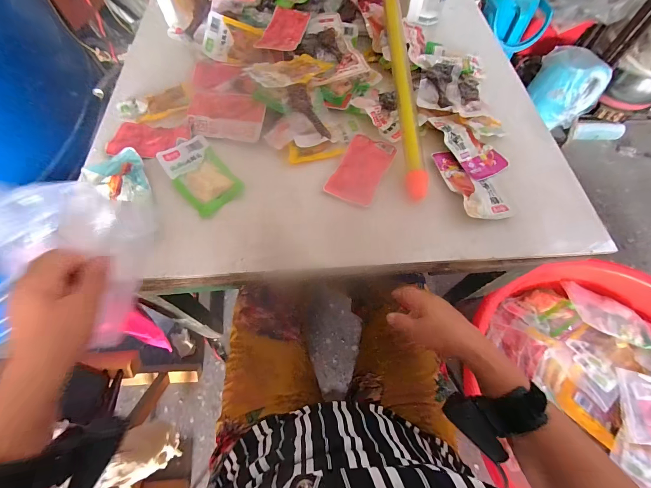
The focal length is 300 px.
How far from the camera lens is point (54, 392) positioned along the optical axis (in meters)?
0.231

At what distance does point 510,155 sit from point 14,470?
0.673 m

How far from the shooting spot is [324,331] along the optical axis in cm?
81.6

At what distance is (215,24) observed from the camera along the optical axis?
57.8cm

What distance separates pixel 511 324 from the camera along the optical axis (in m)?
0.703

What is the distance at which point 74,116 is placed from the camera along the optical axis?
75.2 centimetres

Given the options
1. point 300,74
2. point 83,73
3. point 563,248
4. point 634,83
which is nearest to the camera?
point 563,248

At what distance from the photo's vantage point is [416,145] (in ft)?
1.538

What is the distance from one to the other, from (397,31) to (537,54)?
882mm

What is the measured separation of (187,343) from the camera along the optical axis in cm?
78.3

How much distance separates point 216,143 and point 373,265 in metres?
0.329

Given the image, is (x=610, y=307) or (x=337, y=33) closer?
(x=337, y=33)

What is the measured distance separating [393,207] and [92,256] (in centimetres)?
36.7

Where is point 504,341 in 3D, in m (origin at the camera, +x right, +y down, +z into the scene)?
(0.411, 0.224, 0.685)

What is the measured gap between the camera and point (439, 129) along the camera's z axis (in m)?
0.502

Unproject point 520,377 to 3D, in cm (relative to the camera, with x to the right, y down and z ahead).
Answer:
(20.1, 13.8, 30.8)

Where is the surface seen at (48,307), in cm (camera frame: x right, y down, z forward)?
(-21.4, 4.9, 23.1)

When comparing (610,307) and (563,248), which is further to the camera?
(610,307)

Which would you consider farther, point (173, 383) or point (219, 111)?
point (173, 383)

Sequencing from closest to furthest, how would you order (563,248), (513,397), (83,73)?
(513,397) < (563,248) < (83,73)

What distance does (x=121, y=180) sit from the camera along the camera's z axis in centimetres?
45.0

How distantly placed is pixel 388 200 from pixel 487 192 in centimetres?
15.0

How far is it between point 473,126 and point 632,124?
118.2 centimetres
